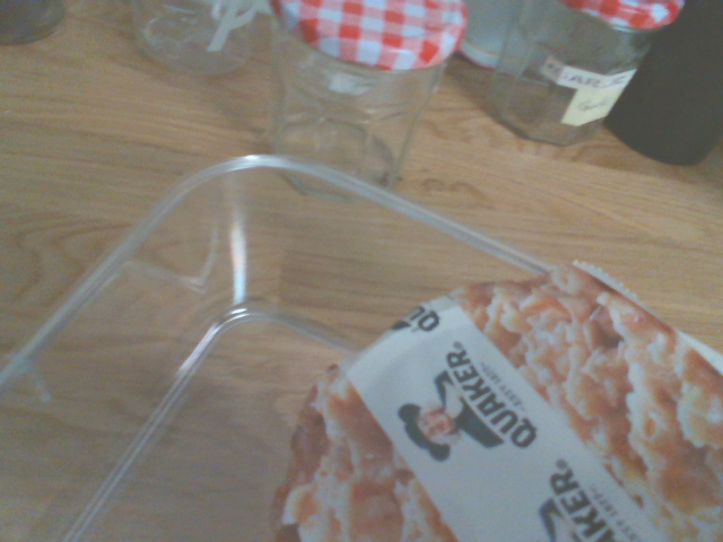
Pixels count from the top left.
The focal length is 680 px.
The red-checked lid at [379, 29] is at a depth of 29 cm.
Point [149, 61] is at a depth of 41 cm.
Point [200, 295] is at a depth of 31 cm.
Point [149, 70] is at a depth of 40 cm.
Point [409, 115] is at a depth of 33 cm.
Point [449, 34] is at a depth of 30 cm.
